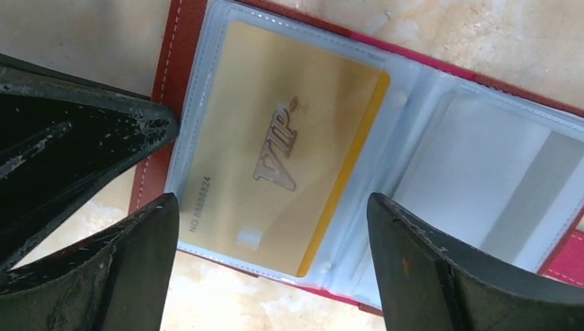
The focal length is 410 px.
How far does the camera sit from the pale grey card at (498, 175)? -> 145 mm
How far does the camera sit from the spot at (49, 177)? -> 119 mm
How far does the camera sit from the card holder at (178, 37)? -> 138 mm
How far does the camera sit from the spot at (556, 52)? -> 132 mm
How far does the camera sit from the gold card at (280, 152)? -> 146 mm
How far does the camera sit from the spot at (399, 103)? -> 139 mm
